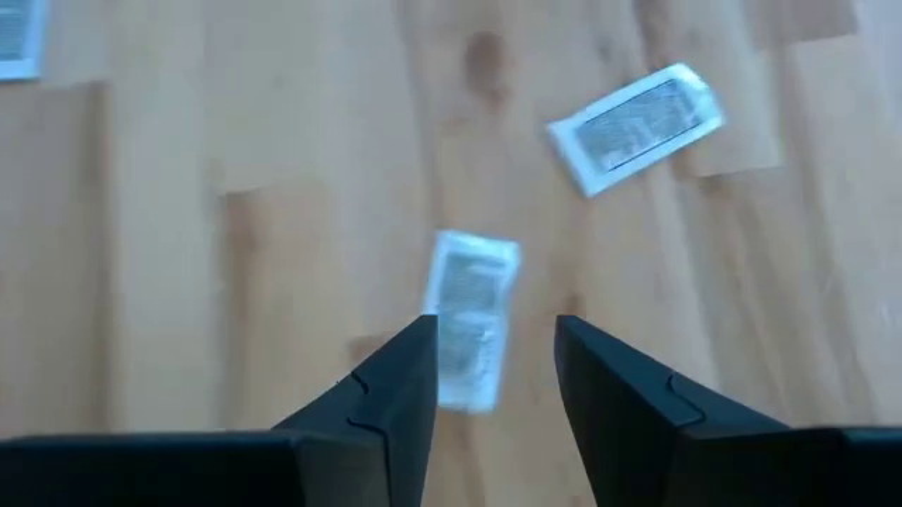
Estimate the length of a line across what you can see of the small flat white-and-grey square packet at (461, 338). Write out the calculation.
Real span: about 6.4 cm
Edges: (450, 409), (479, 235)
Span in the image = sqrt((479 - 450)^2 + (409 - 235)^2) = 176 px
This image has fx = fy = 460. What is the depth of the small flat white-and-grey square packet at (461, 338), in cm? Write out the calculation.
Depth = focal length * real span / span in the image = 460 * 6.4 / 176 = 16.7 cm
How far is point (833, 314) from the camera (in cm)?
16.5
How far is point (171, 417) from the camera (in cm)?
16.4
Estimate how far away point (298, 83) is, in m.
0.184
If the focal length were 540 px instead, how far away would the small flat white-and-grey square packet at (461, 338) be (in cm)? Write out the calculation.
Depth = focal length * real span / span in the image = 540 * 6.4 / 176 = 19.6 cm
